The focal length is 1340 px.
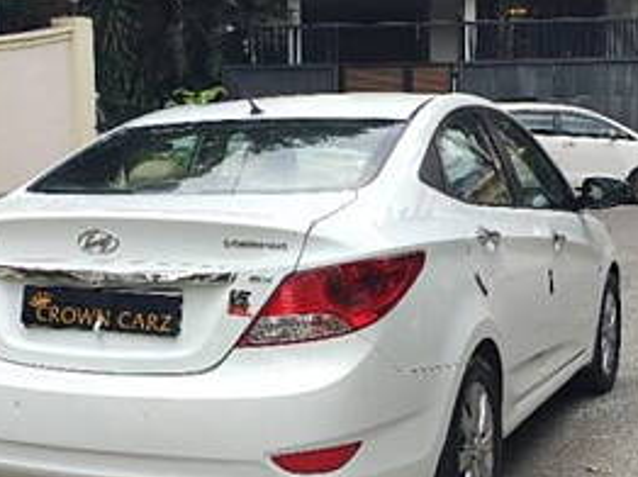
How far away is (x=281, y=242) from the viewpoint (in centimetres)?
399

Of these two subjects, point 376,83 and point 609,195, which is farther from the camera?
point 376,83

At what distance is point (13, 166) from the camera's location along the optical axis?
1536cm

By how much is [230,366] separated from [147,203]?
0.70 m

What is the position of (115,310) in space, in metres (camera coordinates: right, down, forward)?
(-0.62, 0.22, 4.07)

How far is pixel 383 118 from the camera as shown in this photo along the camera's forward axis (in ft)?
16.7

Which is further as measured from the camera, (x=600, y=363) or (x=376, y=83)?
(x=376, y=83)

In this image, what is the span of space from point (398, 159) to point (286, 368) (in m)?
1.12

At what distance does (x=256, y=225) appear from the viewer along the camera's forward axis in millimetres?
4010

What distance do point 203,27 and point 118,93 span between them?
2.50 metres

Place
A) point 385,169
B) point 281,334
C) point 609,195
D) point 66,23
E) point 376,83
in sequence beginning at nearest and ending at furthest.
point 281,334 < point 385,169 < point 609,195 < point 66,23 < point 376,83

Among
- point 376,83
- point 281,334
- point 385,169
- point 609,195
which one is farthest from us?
point 376,83

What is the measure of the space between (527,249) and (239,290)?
1839 mm

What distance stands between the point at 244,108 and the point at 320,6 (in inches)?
1055

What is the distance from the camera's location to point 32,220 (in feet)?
13.9

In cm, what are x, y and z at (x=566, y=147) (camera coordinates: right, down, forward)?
(402, -148, 2210)

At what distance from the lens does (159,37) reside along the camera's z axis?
87.0 feet

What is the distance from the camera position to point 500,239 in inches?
202

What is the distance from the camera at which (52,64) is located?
16.1 metres

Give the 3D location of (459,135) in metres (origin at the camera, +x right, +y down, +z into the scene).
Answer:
(0.56, -0.41, 5.41)

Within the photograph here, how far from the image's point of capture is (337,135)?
4.98 m

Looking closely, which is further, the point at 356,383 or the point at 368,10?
the point at 368,10

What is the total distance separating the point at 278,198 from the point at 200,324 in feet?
1.88
